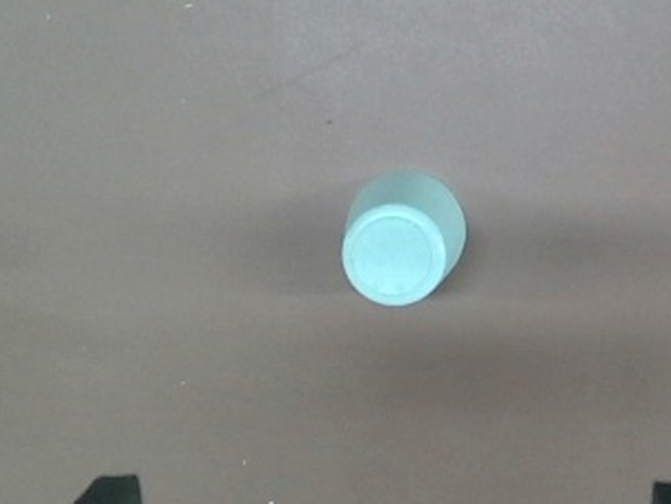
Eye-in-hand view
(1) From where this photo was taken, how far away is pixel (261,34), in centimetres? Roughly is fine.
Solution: 53
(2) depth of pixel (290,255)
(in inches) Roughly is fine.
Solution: 22
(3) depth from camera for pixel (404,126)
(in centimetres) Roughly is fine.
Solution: 53
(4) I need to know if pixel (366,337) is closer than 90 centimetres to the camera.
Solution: Yes
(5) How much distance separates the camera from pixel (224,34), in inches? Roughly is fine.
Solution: 21
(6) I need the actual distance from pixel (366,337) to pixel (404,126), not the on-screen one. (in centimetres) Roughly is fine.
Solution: 14
